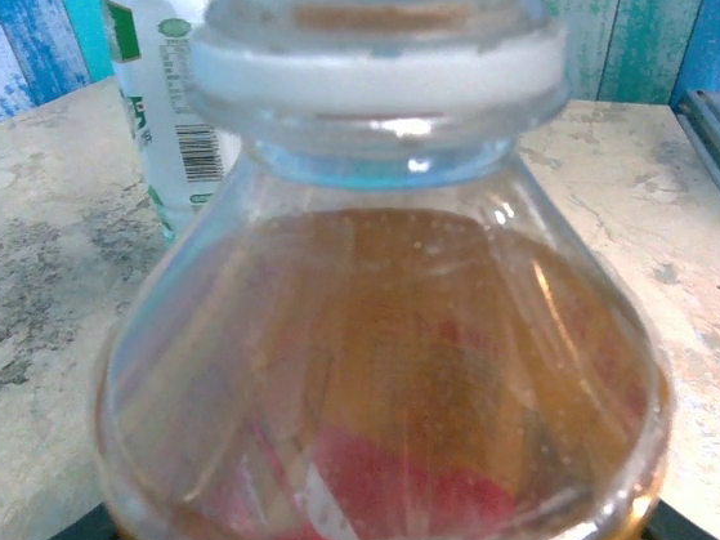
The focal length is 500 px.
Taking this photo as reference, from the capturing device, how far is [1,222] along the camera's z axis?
375mm

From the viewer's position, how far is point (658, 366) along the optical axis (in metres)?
0.232

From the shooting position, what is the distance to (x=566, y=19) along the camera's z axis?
55.9 centimetres

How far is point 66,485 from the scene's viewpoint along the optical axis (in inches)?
7.76

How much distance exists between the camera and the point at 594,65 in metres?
0.582

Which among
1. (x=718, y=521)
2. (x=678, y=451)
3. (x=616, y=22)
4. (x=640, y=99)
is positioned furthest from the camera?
(x=640, y=99)

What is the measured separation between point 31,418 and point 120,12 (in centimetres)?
17.8

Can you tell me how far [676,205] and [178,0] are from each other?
34.2cm

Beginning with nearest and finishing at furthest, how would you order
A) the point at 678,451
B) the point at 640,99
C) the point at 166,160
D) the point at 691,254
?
the point at 678,451 → the point at 166,160 → the point at 691,254 → the point at 640,99

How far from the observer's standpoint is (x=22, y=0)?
0.592 m

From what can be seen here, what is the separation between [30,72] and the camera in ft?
1.998

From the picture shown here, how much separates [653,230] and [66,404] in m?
0.356

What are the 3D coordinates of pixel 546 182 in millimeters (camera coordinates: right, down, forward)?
(147, -69, 391)

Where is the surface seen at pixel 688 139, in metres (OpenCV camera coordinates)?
(0.312, -0.124, 0.464)

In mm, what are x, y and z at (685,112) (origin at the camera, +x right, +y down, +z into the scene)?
(363, -175, 545)

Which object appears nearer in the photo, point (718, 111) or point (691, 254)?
point (691, 254)

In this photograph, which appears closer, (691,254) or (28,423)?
(28,423)

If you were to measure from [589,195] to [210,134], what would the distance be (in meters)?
0.277

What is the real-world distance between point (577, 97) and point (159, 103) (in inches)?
21.27

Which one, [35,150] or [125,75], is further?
[35,150]

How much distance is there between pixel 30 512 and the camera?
0.620 ft

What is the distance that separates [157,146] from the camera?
0.238 metres

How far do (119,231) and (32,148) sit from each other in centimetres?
22.1
